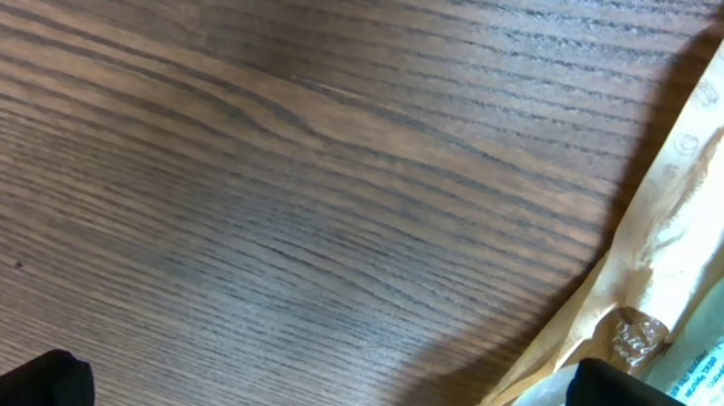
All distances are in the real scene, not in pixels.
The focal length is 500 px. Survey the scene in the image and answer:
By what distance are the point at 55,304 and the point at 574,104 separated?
194 mm

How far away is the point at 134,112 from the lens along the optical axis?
15.5 centimetres

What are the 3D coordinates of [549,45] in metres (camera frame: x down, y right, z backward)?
(-0.044, 0.052, -0.142)

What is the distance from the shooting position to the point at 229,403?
0.632 feet

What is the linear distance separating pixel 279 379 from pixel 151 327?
5.3cm

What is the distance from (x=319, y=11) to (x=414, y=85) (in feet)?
0.113

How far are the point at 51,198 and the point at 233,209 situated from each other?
0.067 metres

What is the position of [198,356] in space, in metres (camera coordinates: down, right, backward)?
(0.059, -0.063, -0.186)

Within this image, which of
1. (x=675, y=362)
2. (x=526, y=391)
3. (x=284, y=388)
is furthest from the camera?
(x=284, y=388)

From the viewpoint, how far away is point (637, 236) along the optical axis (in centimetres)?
15.2

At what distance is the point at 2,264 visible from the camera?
0.584ft

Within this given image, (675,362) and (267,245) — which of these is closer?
(675,362)

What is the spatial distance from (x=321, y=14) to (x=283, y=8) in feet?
0.037

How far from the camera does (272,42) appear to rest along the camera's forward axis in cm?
14.5

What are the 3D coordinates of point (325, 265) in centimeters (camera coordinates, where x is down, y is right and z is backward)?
(2.1, -1.3, -16.9)

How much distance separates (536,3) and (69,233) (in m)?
0.169

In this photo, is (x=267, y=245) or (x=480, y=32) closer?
(x=480, y=32)

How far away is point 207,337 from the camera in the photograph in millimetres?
183

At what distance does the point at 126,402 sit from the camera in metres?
0.197

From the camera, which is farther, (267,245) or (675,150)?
(267,245)

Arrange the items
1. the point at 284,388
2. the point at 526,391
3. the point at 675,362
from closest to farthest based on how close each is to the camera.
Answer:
the point at 675,362 < the point at 526,391 < the point at 284,388

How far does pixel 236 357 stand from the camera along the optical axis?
185 mm

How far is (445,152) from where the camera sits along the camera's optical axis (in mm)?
154
